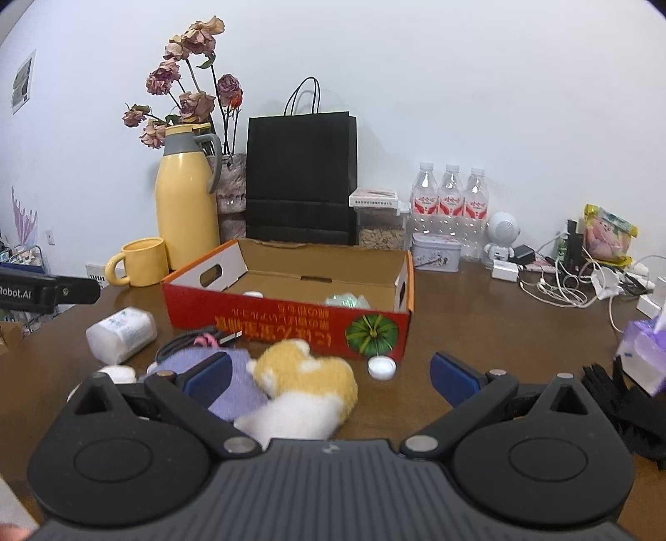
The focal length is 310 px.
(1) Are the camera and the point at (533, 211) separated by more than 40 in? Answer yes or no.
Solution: no
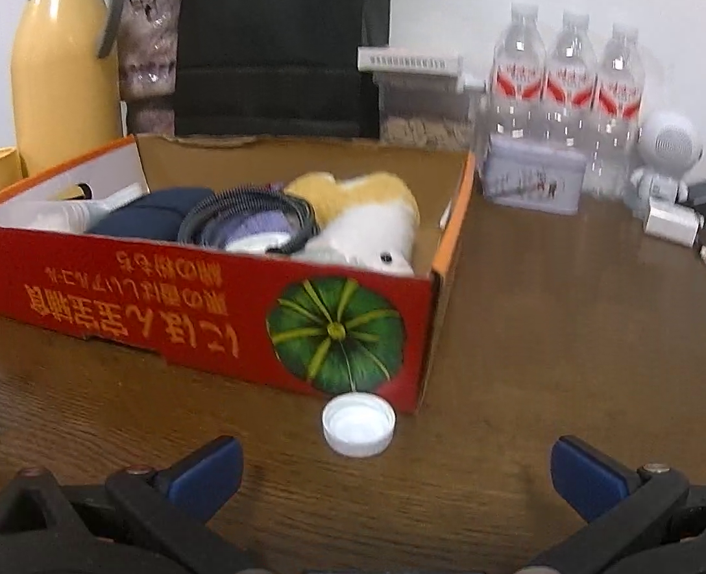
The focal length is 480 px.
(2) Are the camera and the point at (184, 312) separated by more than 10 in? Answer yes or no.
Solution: no
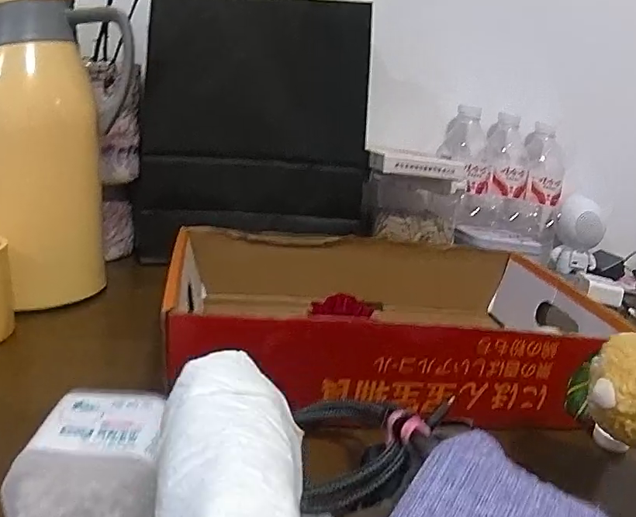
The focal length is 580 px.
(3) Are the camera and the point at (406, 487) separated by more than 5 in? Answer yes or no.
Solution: yes
